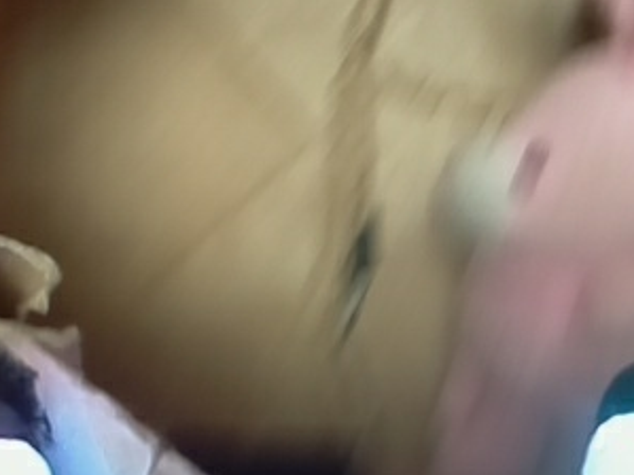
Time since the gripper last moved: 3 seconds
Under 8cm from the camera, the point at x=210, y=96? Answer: No.
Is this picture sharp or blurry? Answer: It is very blurry, as if the camera or the scene was moving.
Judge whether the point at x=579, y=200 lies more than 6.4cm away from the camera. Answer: Yes.
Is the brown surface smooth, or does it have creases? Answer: It has visible creases or lines running across it.
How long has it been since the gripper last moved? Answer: 3 seconds
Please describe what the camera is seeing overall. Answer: A tan-brown, creased surface that looks like cardboard or paper fills most of the view. A pink object with a whitish rounded part is on the right, and something pale with a ragged edge is at the lower left. Bright white shapes show in both bottom corners, and most details are smeared.
